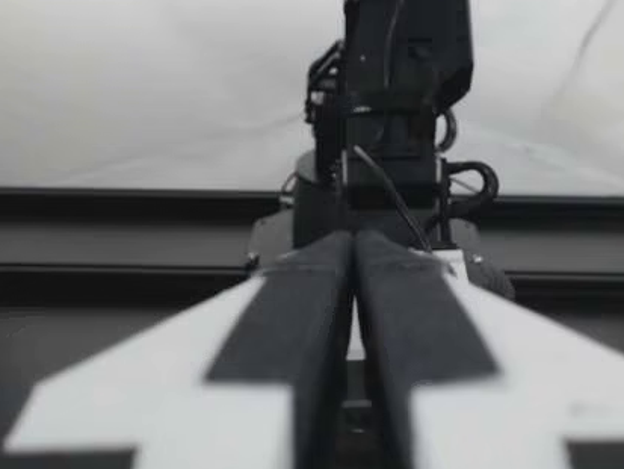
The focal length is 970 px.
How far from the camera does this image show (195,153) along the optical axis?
2.931ft

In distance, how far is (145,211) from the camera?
2.798 feet

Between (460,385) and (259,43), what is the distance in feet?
2.648

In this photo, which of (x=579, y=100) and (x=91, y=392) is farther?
(x=579, y=100)

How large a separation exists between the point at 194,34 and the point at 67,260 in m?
0.229

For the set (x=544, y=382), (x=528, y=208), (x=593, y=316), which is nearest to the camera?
(x=544, y=382)

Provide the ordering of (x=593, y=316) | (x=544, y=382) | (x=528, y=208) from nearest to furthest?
(x=544, y=382)
(x=593, y=316)
(x=528, y=208)

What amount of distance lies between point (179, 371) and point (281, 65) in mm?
807

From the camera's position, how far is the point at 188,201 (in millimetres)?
850

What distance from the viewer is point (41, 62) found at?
0.855 m

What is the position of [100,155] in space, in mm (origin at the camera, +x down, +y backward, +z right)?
(-73, -890, -193)

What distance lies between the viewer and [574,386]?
0.068 m

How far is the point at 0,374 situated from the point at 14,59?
332mm

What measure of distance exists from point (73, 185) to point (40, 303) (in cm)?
20.3

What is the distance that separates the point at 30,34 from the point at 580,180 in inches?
20.41

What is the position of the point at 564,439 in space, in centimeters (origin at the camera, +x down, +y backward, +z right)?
(1.3, -6.1, 1.6)

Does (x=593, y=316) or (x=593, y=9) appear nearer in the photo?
(x=593, y=316)

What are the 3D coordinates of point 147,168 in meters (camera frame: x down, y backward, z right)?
(-0.061, -0.898, -0.151)

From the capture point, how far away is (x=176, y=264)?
737mm

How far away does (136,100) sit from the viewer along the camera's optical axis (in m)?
0.871

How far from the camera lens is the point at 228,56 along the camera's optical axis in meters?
0.858

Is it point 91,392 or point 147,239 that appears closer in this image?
point 91,392

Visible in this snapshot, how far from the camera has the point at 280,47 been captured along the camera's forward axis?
0.856 meters
